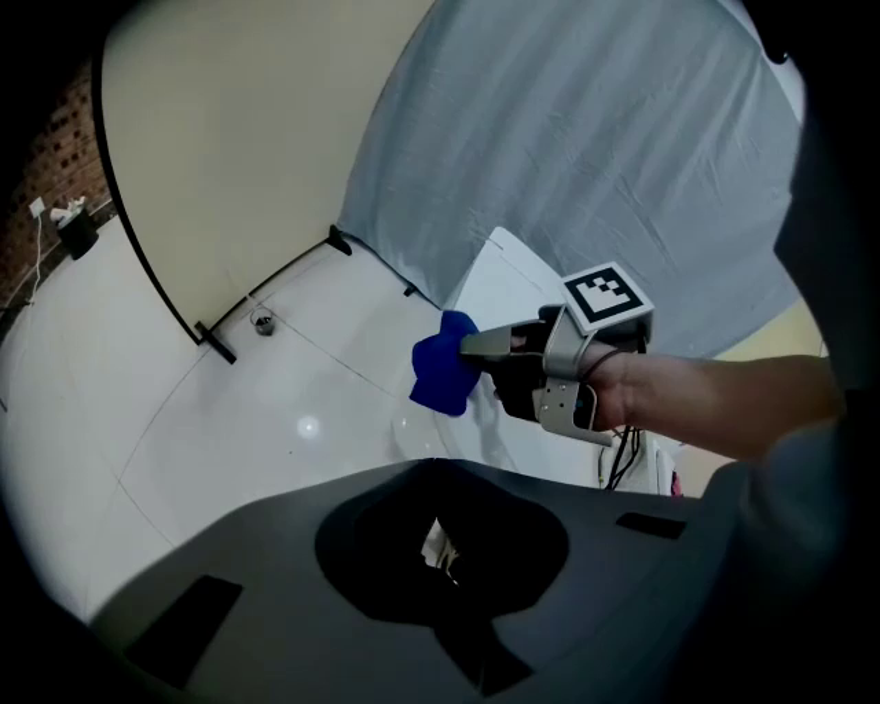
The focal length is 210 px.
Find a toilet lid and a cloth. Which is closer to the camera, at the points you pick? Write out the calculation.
Toilet lid: at (498, 272), depth: about 44.8 cm
Cloth: at (442, 366), depth: about 24.8 cm
Depths: 24.8 < 44.8
Closer to the camera: cloth
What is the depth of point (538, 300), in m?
0.48
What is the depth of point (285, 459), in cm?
45.5
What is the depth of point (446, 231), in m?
0.76
